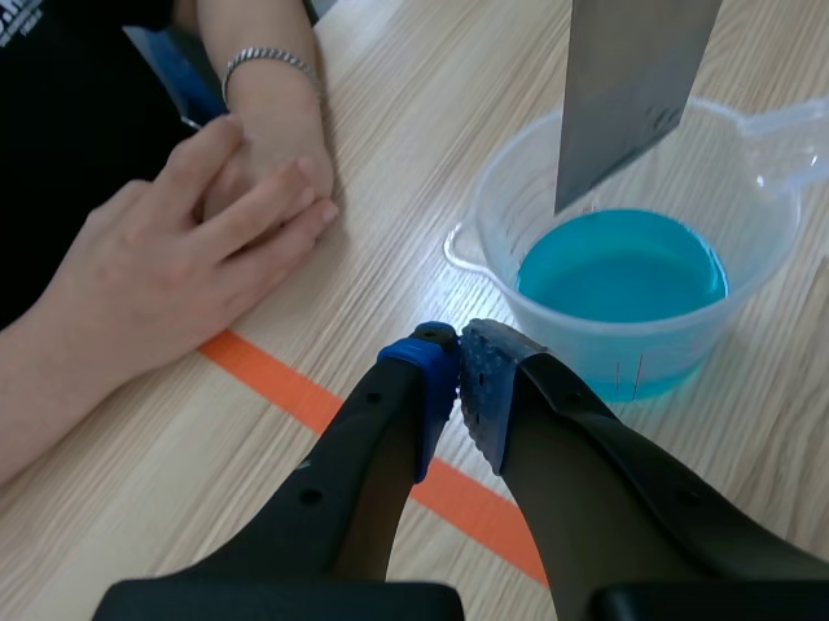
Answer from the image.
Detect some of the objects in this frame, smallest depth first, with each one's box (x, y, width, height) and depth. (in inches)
clear plastic measuring cup: [444, 98, 385, 303], 6.4 in
orange tape strip: [201, 331, 344, 252], 8.1 in
blue liquid: [518, 210, 210, 113], 8.6 in
silver chain bracelet: [221, 47, 102, 59], 13.0 in

